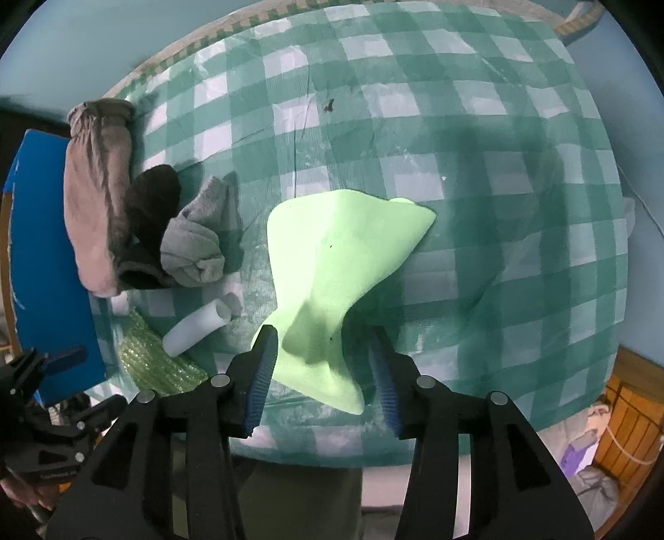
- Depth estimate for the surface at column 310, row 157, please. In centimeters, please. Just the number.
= 15.4
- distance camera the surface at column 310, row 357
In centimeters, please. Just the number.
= 14.3
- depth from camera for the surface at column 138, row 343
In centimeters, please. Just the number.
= 18.6
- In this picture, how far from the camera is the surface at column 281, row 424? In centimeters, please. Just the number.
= 17.0
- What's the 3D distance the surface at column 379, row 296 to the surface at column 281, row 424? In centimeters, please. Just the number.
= 12.4
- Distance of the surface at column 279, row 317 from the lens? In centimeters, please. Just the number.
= 15.6
